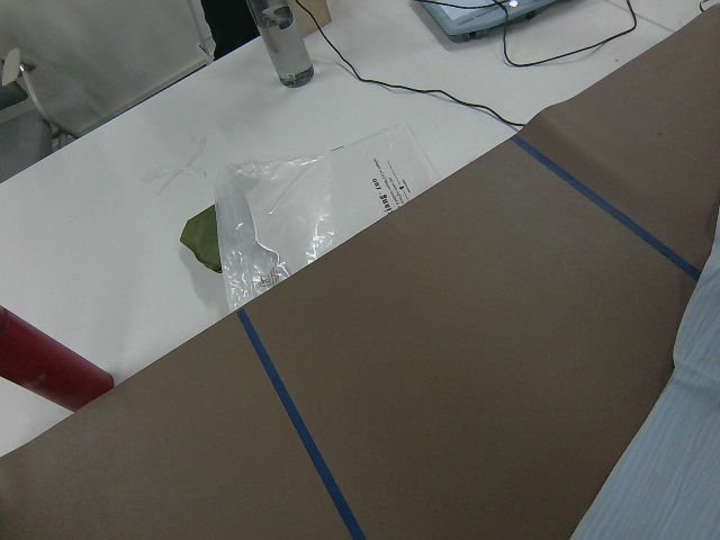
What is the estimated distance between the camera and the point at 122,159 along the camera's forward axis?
999 mm

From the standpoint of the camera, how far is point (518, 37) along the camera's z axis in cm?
92.7

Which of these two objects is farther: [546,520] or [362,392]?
[362,392]

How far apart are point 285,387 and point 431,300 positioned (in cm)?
17.8

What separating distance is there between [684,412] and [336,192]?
1.776 ft

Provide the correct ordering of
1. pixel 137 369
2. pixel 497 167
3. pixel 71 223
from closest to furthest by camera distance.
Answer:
pixel 497 167 < pixel 137 369 < pixel 71 223

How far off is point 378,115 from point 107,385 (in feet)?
1.96

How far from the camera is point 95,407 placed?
0.58 m

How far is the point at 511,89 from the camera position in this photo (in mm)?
860

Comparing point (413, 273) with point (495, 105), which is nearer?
point (413, 273)

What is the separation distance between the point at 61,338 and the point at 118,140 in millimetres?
442

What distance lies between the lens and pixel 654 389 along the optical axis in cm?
45.8

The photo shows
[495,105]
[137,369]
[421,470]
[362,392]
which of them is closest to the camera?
[421,470]

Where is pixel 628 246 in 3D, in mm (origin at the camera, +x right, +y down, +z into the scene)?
(276, -27, 540)

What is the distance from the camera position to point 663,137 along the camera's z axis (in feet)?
1.99

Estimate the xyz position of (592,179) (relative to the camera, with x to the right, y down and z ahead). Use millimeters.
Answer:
(264, -107, 596)

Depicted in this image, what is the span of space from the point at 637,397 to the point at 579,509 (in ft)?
0.36

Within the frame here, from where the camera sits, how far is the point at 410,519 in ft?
1.46

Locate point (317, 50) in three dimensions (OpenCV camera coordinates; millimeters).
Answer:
(-86, -447, 1048)

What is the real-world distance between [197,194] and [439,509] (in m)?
0.66

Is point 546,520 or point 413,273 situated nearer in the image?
point 546,520

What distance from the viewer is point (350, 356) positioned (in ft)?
1.78

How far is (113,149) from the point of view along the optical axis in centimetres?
102.4
